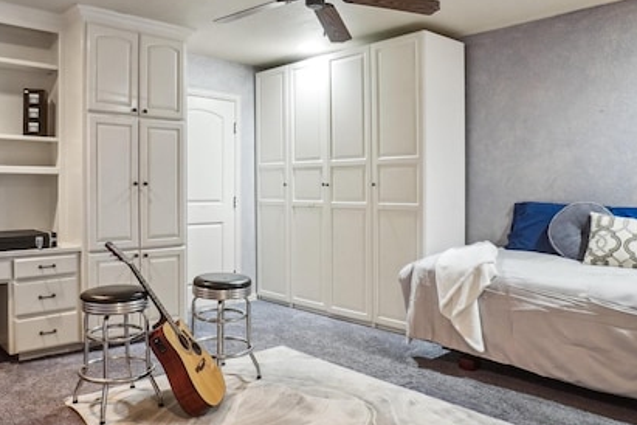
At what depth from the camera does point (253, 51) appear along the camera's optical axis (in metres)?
4.75

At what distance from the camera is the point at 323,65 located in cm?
465

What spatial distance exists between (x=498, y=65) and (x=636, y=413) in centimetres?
255

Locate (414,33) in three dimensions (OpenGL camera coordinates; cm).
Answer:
(69, 130, -411)

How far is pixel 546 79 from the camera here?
4.06m

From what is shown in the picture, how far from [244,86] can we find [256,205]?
114cm

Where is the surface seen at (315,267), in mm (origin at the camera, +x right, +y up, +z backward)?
(-37, -476, -4817)

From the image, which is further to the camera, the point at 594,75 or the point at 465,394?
the point at 594,75

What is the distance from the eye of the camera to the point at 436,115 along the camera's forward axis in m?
4.14

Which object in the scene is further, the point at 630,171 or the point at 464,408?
the point at 630,171

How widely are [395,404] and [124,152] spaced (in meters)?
2.37

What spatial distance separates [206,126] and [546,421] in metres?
3.51

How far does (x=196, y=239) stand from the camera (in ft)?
16.1

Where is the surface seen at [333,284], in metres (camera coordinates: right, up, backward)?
(0.12, -0.60, -4.67)

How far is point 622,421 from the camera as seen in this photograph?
2.73m

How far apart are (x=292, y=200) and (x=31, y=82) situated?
7.61 ft

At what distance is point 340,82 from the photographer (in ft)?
14.9

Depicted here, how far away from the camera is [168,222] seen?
3972 mm

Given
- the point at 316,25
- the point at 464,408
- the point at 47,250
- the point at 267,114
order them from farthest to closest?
the point at 267,114
the point at 316,25
the point at 47,250
the point at 464,408

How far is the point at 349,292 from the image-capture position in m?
4.56

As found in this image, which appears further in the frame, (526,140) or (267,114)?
(267,114)

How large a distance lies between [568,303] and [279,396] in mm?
1531

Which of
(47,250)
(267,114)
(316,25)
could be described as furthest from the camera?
(267,114)
